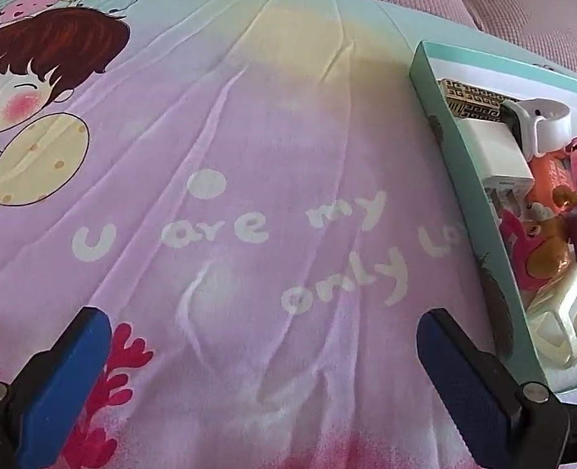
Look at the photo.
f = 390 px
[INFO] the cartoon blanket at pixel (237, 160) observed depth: 0.19m.
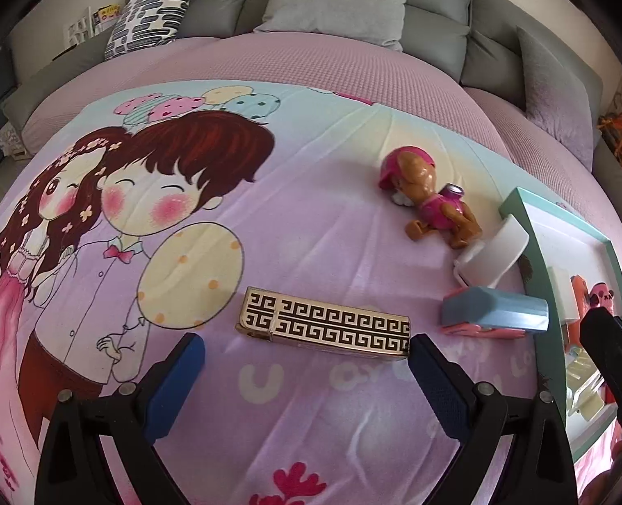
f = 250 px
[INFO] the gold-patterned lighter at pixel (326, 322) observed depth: 0.11m.
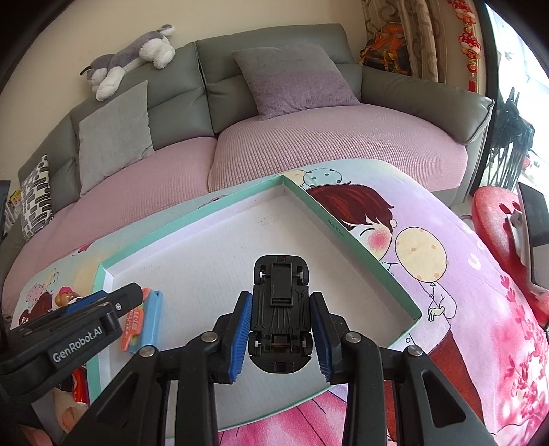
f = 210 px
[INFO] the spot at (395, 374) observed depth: 0.06m.
